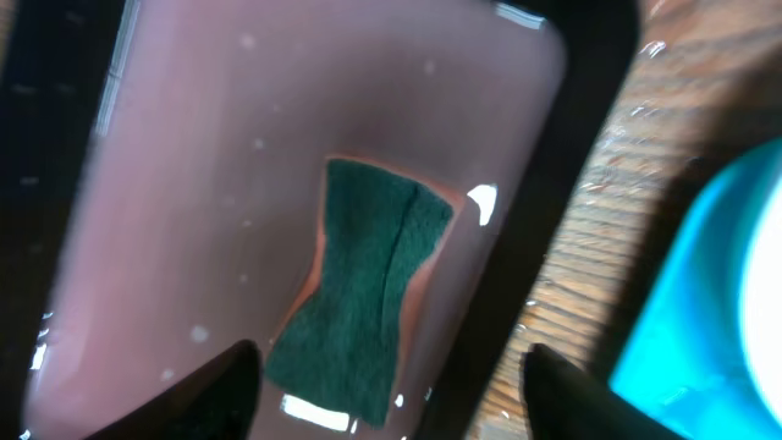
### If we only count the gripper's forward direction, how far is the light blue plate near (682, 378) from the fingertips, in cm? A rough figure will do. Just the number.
5

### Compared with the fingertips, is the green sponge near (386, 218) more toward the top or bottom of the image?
top

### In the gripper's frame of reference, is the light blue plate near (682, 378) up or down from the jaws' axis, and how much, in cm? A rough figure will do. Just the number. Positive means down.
6

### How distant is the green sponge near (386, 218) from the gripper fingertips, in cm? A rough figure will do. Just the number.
5

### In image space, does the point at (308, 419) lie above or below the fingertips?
below

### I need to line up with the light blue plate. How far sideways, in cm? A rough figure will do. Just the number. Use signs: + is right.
12

